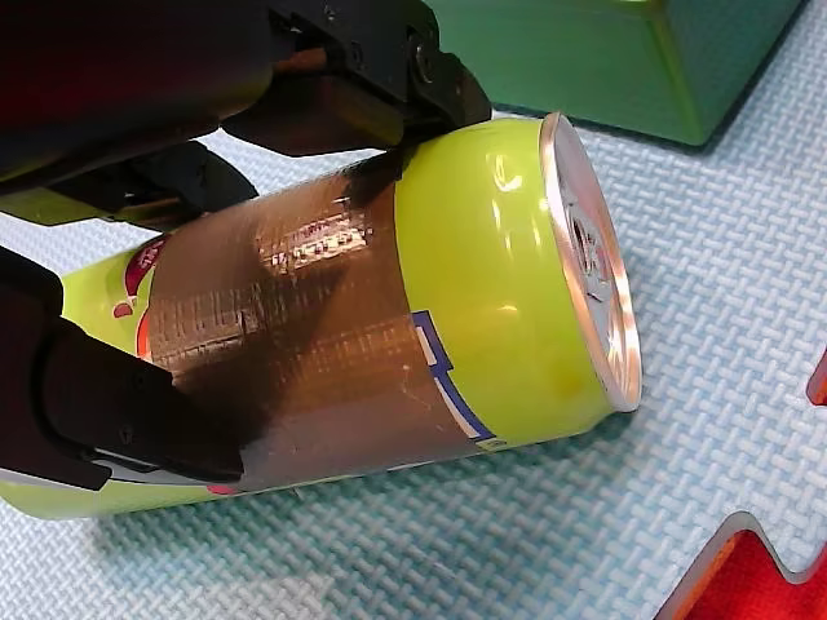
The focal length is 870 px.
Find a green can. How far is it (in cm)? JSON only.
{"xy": [420, 306], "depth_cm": 13.2}
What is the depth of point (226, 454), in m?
0.143
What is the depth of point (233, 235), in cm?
15.1
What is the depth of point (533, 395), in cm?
13.3
